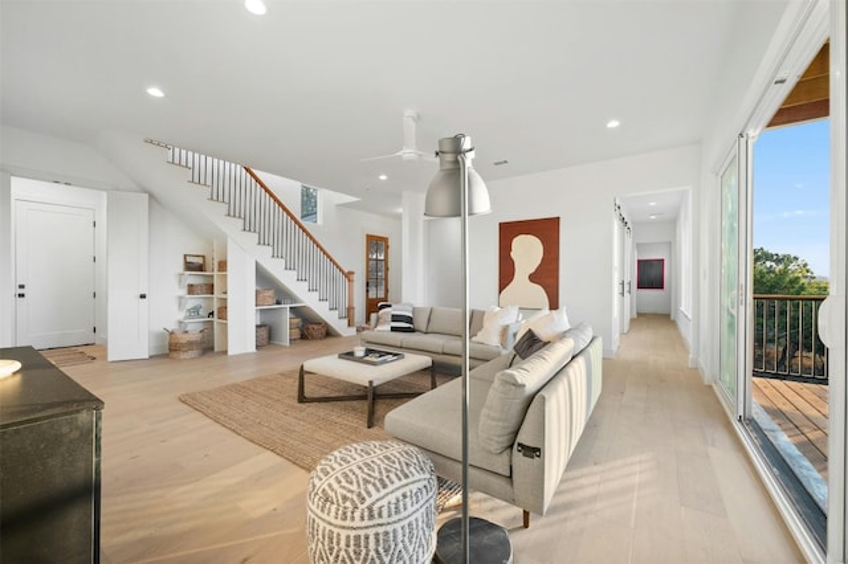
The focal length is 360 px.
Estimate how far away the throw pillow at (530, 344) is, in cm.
285.9
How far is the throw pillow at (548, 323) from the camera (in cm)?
305.1
